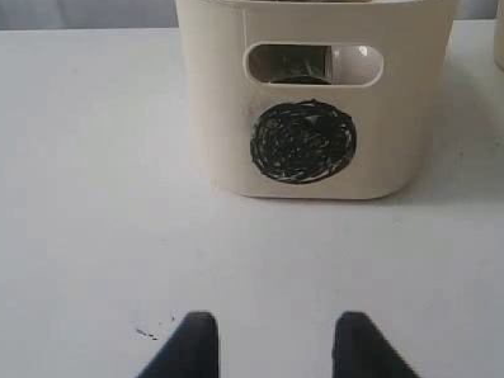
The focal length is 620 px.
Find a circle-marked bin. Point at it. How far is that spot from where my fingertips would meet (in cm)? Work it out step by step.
Where the fingertips would meet: at (277, 356), depth ≈ 12.0 cm
Circle-marked bin: at (348, 141), depth ≈ 39.0 cm
Forward = object depth − fingertip depth = 39.0 − 12.0 = 27.0 cm
Right of the fingertips ≈ 4.8 cm
Down from the fingertips ≈ -6.2 cm
Distance = √(forward² + right² + down²) = √(27.0² + 4.8² + (-6.2)²) = 28.1 cm
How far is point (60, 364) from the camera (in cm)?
31.5
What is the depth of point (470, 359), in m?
0.319
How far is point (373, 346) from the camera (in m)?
0.101
